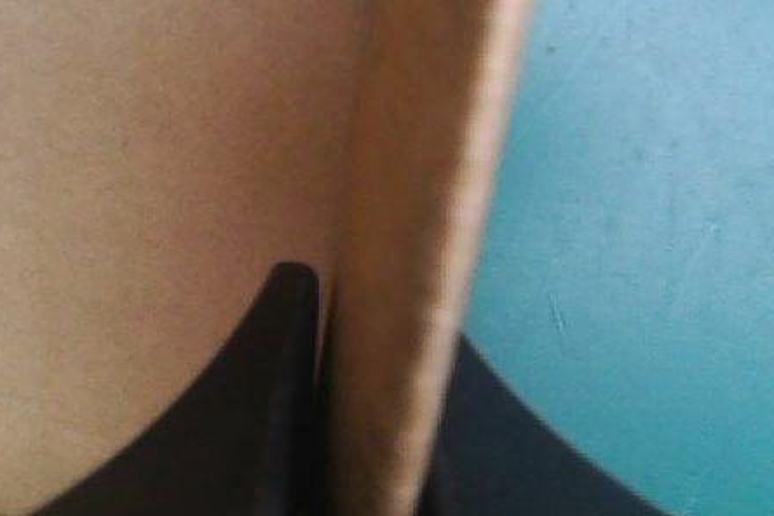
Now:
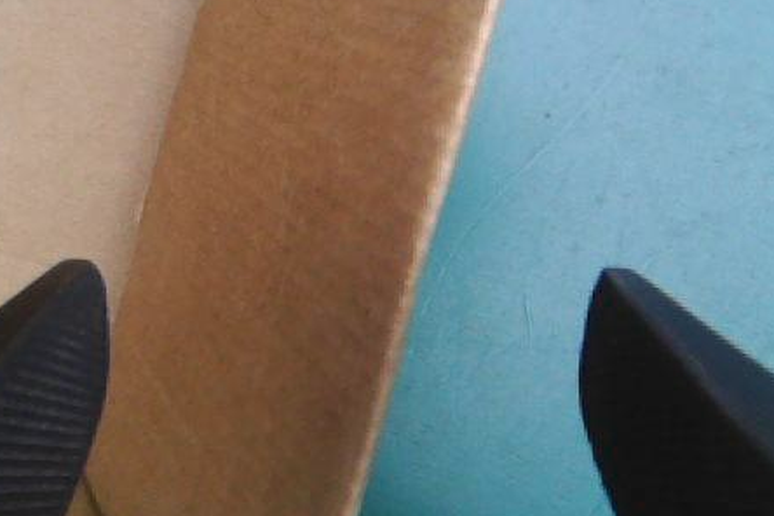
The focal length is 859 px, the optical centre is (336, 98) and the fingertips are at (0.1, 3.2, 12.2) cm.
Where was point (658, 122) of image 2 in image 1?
[708, 37]
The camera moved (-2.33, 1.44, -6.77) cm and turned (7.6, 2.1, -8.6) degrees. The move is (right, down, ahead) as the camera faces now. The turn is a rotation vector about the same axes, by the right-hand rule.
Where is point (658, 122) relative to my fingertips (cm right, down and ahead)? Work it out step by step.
Same point in image 1: (708, 37)
Lens distortion: small
Without the rotation = (708, 37) rotated by (-7.6, -2.1, 8.6) degrees = (669, 204)
Disparity in y = 204 - 122 = 82 px
Pixels from centre = 204 - 98 = 106 px
Depth = (focal length · move down - pixels from centre · move ahead) / disparity = (859 · 1.44 - 106 · (-6.77)) / 82 = (1236.96 - (-717.62)) / 82 = 1954.58 / 82 = 23.8 cm
Right of the camera = (x - centre x) · depth / focal length = (658 - 336) · 23.8 / 859 = 8.9 cm
Down from the camera = (y - centre y) · depth / focal length = (122 - 98) · 23.8 / 859 = 0.7 cm
From the fingertips = (right, down, depth) - fingertips = (8.9, 0.7, 23.8) - (0.1, 3.2, 12.2) = (8.8, -2.5, 11.6) cm
If I closed now, would that point be between the fingertips? no
